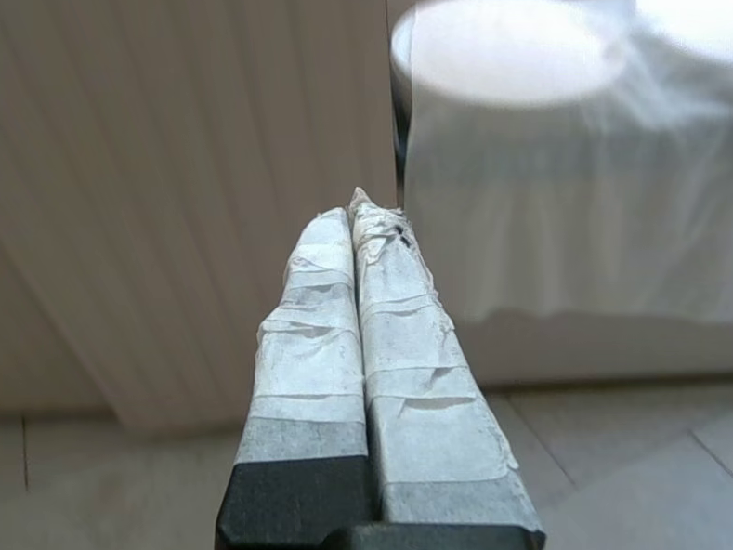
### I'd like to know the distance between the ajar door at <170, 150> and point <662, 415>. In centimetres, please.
About 78.3 centimetres apart.

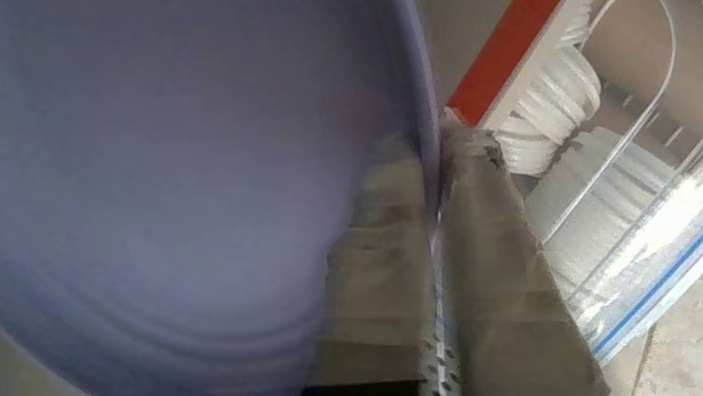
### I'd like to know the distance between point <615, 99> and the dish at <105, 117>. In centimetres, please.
About 27.9 centimetres apart.

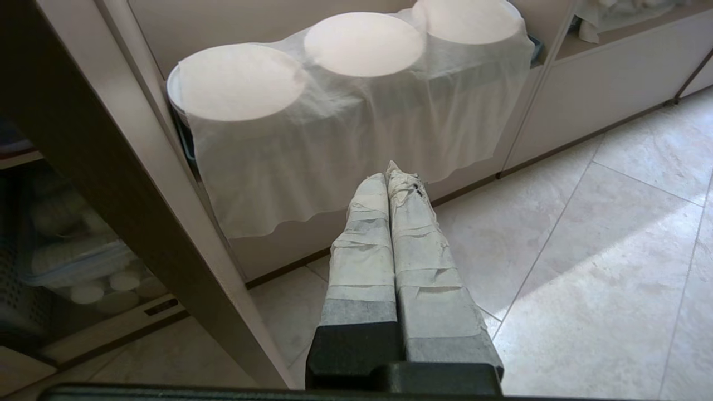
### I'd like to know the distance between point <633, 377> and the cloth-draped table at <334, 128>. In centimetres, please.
About 86.6 centimetres apart.

